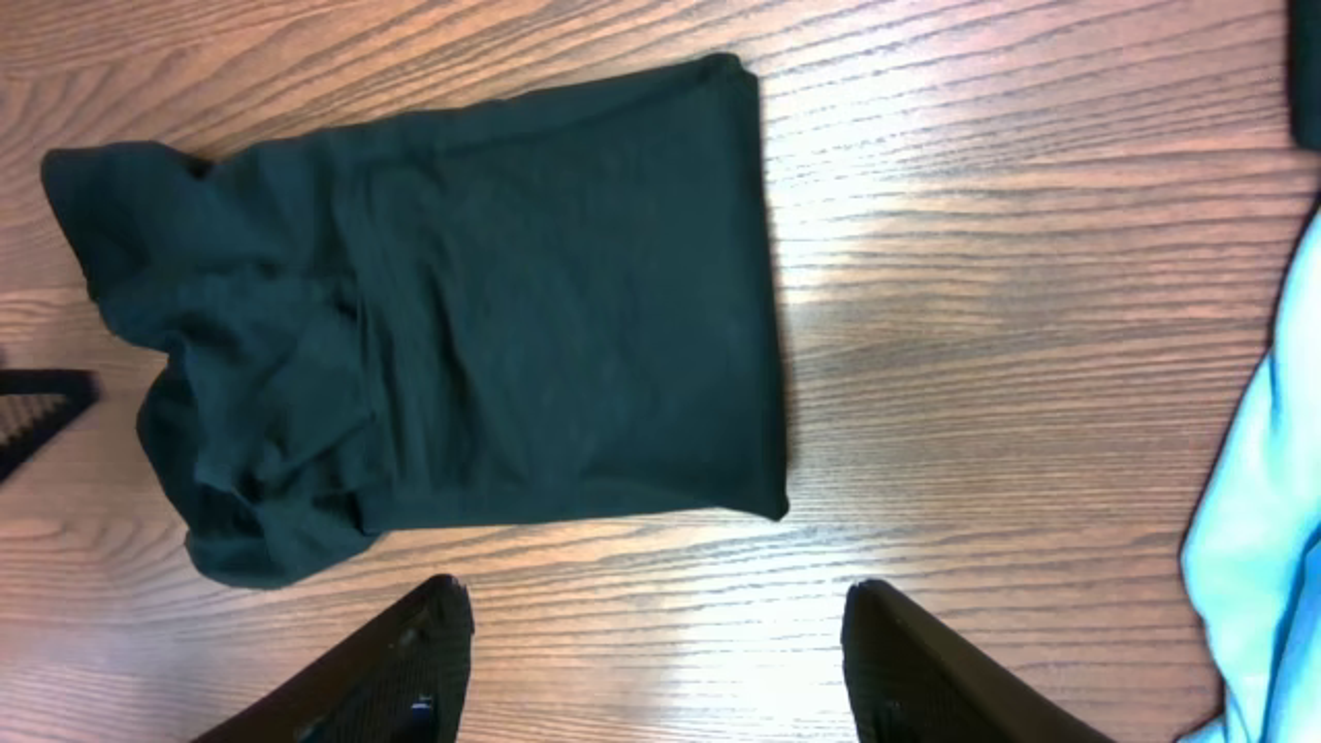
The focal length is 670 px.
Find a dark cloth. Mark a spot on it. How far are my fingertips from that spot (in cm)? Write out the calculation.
Where the fingertips would meet: at (653, 614), depth ≈ 9.5 cm
Dark cloth: at (446, 292), depth ≈ 35.3 cm
Ahead = object depth − fingertip depth = 35.3 − 9.5 = 25.8 cm
Right of the fingertips ≈ -10.9 cm
Down from the fingertips ≈ -7.5 cm
Distance = √(ahead² + right² + down²) = √(25.8² + (-10.9)² + (-7.5)²) = 29.0 cm
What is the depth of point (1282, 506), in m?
0.274
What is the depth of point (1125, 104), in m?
0.267
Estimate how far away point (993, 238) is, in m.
0.288
